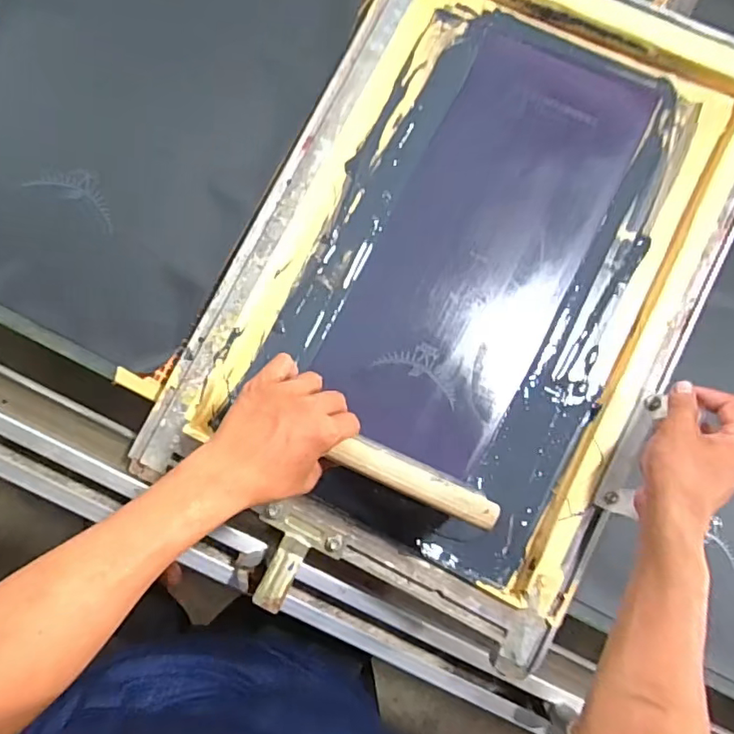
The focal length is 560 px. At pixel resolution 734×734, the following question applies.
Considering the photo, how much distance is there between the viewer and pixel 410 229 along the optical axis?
58.9cm

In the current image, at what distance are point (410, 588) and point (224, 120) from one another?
503 millimetres

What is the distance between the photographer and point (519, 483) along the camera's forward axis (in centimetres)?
55.2

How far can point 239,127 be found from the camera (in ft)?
1.897

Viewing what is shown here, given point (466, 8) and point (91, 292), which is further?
point (466, 8)

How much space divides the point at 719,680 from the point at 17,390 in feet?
2.843

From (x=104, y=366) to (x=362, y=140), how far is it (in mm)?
359

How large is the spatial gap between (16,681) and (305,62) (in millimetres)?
584

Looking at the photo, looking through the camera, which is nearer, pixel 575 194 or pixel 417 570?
pixel 417 570

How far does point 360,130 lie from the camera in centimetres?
60.0

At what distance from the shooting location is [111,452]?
0.540 metres

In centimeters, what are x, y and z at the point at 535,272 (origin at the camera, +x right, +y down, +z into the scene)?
(16.8, -9.5, 58.6)

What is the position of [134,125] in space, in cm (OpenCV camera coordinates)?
(-24.2, -24.9, 56.3)

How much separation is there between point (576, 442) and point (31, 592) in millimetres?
472

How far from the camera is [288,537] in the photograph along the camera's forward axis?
506 millimetres

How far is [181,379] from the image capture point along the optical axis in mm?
529

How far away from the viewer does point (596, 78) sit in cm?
62.4

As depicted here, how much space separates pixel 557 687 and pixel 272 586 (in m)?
0.335

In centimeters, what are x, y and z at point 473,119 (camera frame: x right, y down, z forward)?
(10.8, -25.8, 60.1)

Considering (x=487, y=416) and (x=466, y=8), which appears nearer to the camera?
(x=487, y=416)

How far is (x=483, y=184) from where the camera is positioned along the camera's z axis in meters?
0.599
